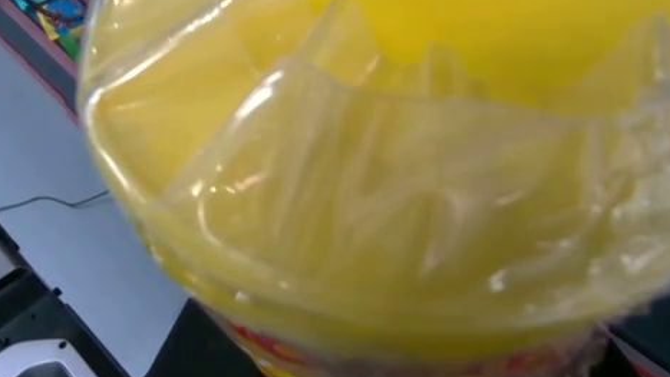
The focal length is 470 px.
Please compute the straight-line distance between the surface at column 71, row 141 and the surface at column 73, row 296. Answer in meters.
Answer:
about 0.540m
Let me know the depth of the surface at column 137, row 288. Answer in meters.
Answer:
about 1.301m
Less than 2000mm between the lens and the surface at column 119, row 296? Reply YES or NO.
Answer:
YES
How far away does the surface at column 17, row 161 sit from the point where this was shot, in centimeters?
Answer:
about 152.0cm
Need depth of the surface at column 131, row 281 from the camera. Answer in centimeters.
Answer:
about 131.5cm
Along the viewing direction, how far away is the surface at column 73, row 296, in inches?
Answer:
about 51.4in
